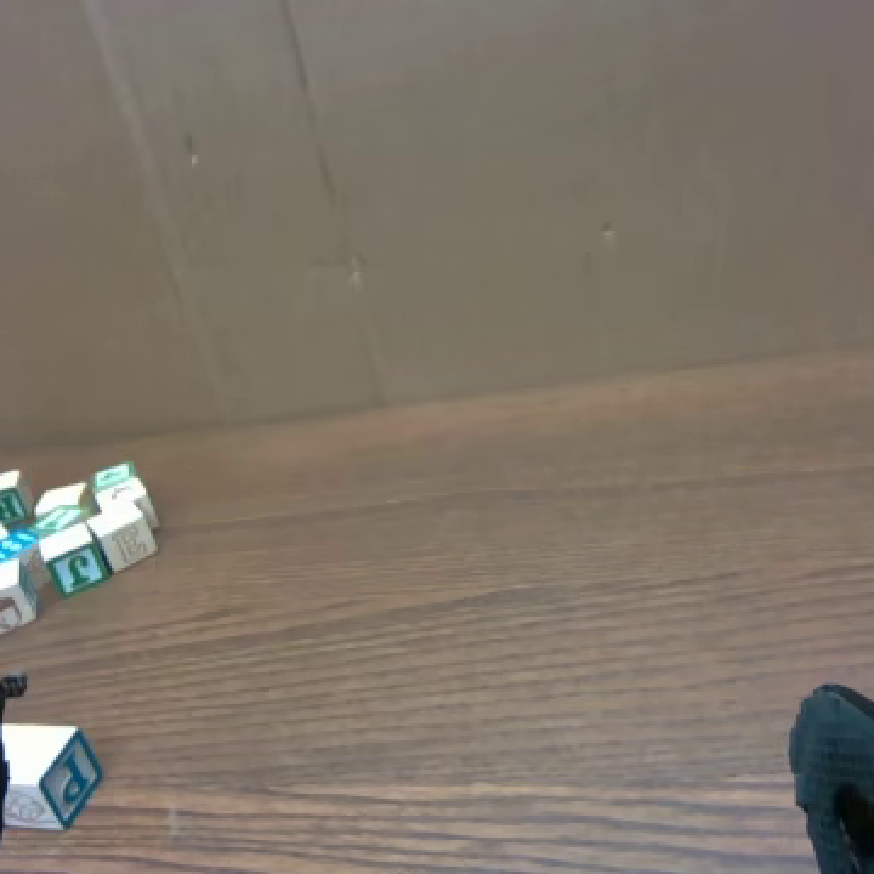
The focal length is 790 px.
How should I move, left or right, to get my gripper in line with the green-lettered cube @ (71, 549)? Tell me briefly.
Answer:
The answer is left.
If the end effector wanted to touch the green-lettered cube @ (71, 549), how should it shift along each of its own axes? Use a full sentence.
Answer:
Move 21.4 cm to the left, 19.3 cm down and 33.4 cm forward.
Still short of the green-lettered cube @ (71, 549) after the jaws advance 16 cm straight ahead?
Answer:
Yes
